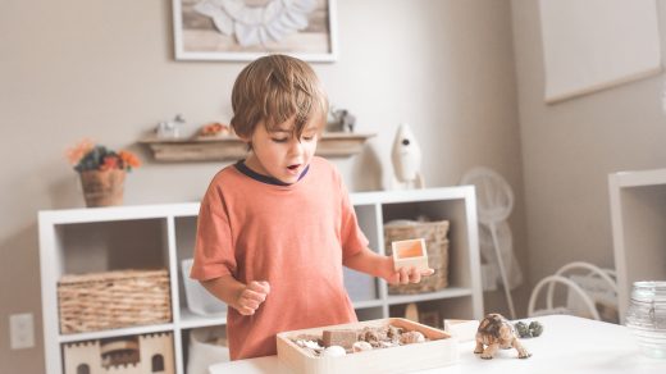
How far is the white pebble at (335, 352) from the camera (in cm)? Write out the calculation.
Opposite edges: (321, 351), (346, 351)
Physical size: about 3.2 cm
Size in pixels = 346 - 321 = 25 px
Focal length: about 620 px
Distance = focal length * physical size / size in pixels = 620 * 3.2 / 25 = 79.4 cm
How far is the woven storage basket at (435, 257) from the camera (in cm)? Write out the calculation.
Opposite edges: (416, 220), (416, 293)
Physical size: about 26.4 cm
Size in pixels = 293 - 220 = 73 px
Distance = focal length * physical size / size in pixels = 620 * 26.4 / 73 = 224.2 cm
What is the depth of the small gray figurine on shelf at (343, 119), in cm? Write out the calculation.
Opposite edges: (328, 120), (356, 120)
Physical size: about 11.3 cm
Size in pixels = 356 - 328 = 28 px
Distance = focal length * physical size / size in pixels = 620 * 11.3 / 28 = 250.2 cm
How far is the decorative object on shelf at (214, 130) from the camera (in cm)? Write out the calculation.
Opposite edges: (197, 131), (231, 131)
Physical size: about 12.3 cm
Size in pixels = 231 - 197 = 34 px
Distance = focal length * physical size / size in pixels = 620 * 12.3 / 34 = 224.3 cm
